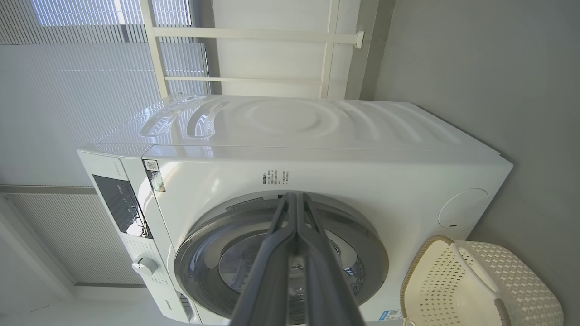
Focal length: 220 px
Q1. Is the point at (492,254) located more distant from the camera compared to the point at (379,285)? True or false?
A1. false

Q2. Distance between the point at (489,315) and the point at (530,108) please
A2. 0.441 meters

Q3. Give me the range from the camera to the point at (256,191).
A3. 0.402 meters

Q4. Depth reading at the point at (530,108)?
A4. 0.370 meters

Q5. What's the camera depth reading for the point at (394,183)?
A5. 0.399 meters

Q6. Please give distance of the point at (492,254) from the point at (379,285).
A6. 0.230 meters

